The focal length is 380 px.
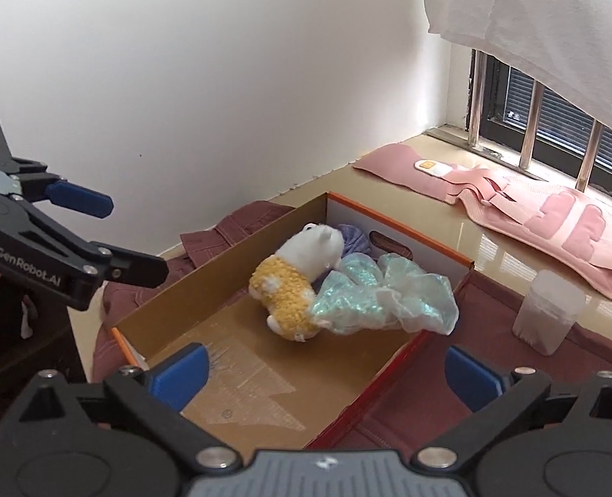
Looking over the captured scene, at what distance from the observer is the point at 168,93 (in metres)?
0.455

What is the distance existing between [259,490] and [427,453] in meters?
0.028

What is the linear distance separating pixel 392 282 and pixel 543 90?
52.5 centimetres

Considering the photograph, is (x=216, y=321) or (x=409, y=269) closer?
(x=409, y=269)

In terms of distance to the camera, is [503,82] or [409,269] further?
[503,82]

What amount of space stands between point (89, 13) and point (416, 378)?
0.560m

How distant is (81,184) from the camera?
17.11 inches

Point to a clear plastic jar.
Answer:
(548, 312)

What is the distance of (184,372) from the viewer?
0.357 feet

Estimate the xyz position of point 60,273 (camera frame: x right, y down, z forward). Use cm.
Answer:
(-10.7, 1.0, 13.8)

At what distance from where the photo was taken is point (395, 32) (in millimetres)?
640

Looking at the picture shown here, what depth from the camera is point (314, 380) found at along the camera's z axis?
370mm

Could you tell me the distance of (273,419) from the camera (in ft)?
1.110

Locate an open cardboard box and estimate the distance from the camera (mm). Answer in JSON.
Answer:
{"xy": [207, 277], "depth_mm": 422}

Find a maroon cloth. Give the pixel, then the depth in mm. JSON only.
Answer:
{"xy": [596, 363], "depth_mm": 328}

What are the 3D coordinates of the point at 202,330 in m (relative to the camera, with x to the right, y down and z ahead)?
(-0.124, 0.096, 0.430)

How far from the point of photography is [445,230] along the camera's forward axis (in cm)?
55.3

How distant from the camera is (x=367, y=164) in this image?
0.723 m

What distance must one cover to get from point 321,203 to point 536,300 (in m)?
0.303

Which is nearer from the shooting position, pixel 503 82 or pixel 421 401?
pixel 421 401
